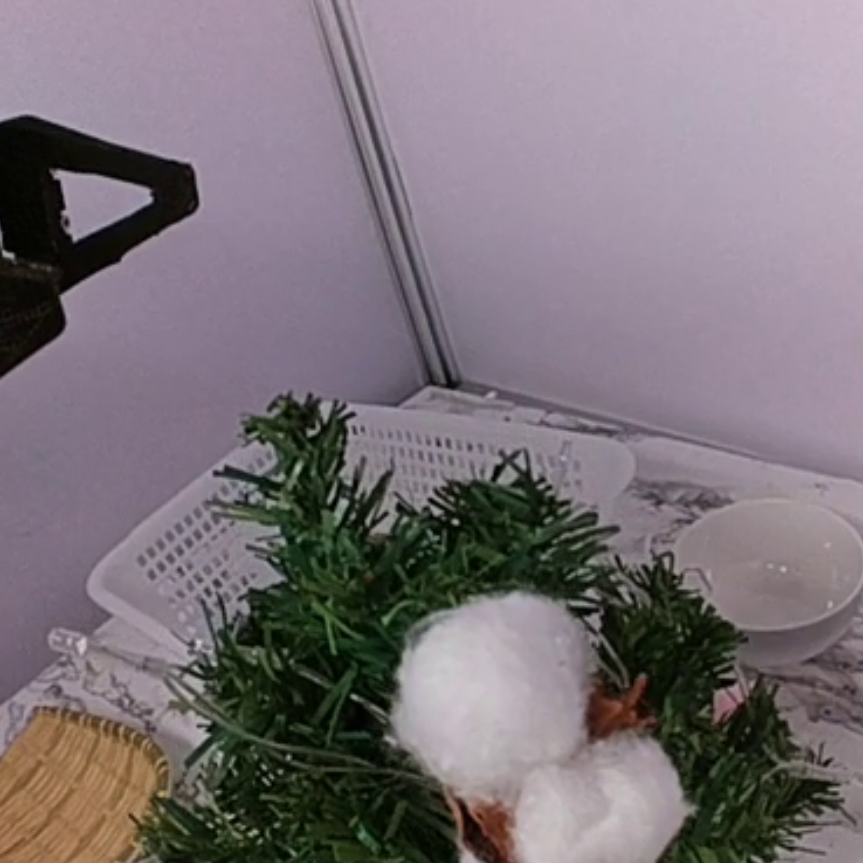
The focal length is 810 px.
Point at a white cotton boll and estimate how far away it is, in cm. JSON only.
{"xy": [494, 674], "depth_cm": 9.6}
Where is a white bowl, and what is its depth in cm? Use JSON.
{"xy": [775, 562], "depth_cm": 49.9}
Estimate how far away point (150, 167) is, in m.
0.216
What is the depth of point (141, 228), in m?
0.228
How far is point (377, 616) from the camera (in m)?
0.167
